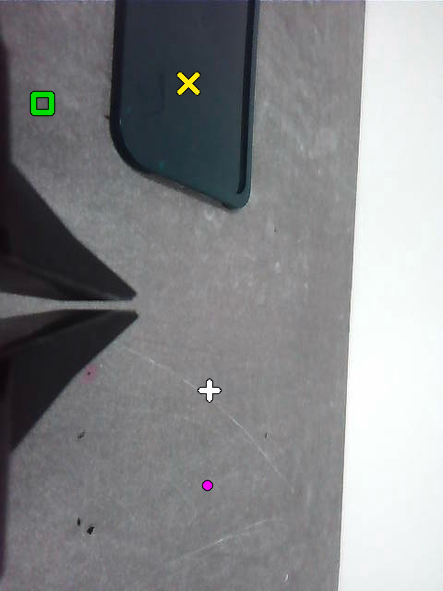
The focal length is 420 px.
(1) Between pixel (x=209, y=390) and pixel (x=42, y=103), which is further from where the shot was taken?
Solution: pixel (x=209, y=390)
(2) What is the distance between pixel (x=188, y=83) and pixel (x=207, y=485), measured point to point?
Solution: 32.8 cm
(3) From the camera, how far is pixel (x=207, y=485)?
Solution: 36.3 cm
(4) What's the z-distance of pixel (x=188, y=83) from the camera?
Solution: 31.7 cm
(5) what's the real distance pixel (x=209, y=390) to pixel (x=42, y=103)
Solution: 24.5 cm
